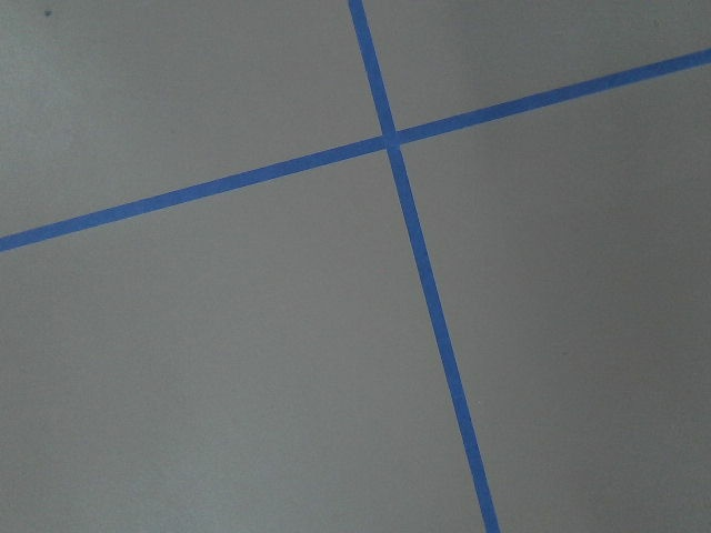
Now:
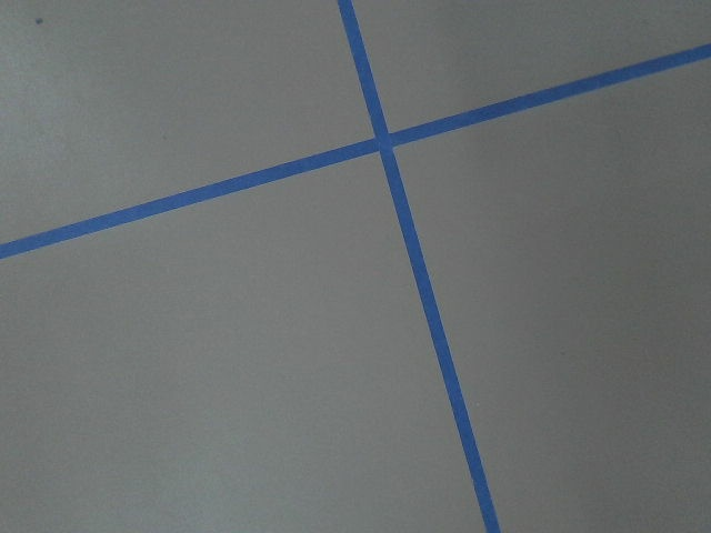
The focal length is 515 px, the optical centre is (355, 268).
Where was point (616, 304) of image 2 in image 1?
[618, 305]
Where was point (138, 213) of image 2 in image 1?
[145, 207]
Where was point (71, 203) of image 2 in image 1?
[79, 196]
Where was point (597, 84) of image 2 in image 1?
[605, 86]
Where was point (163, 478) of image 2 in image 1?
[167, 469]
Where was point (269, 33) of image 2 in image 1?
[278, 29]
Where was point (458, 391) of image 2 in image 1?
[460, 388]
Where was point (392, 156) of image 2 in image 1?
[399, 153]
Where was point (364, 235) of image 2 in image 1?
[370, 233]
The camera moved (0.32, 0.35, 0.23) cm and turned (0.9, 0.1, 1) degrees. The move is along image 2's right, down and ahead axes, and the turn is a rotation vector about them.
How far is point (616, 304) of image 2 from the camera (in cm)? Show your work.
In image 1: (618, 305)
Lens distortion: small
With the camera's turn undone = (618, 305) rotated by (-0.9, -0.1, -1) degrees = (618, 309)
Disparity in y = 309 − 304 = 5 px, too small to triangulate
Estimated depth ≈ 37.5 cm
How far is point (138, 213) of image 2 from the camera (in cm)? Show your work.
In image 1: (145, 207)
Lens distortion: small
With the camera's turn undone = (145, 207) rotated by (-0.9, -0.1, -1) degrees = (143, 219)
Disparity in y = 219 − 213 = 6 px, too small to triangulate
Estimated depth ≈ 37.5 cm
